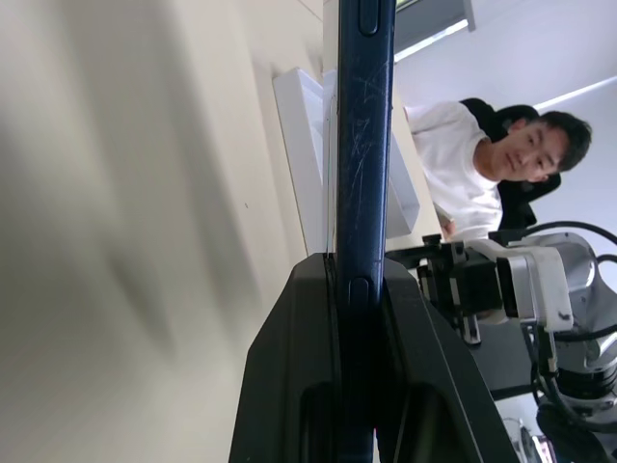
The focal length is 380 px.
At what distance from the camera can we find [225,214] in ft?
0.586

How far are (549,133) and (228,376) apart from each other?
1.070 m

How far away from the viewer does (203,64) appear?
0.642 feet

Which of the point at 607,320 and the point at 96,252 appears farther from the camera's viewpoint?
the point at 607,320

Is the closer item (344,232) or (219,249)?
(344,232)

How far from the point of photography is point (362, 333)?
0.071 m

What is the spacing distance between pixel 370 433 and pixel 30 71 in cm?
13.8

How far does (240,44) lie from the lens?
0.234 metres

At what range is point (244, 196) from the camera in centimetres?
19.6

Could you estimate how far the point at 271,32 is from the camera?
0.277 metres

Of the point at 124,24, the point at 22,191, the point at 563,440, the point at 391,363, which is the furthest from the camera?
the point at 563,440

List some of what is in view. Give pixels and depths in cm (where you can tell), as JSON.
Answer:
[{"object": "phone", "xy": [365, 124], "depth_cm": 7.0}, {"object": "seated person", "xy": [462, 174]}]

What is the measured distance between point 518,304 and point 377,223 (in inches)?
8.57

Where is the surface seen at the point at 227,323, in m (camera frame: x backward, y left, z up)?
(-0.161, 0.034, -0.038)

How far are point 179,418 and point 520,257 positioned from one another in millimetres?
224

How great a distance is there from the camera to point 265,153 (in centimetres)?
22.5

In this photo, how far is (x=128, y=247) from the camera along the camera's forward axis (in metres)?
0.129

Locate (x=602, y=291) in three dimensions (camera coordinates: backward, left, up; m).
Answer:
(-0.303, -0.238, -0.047)
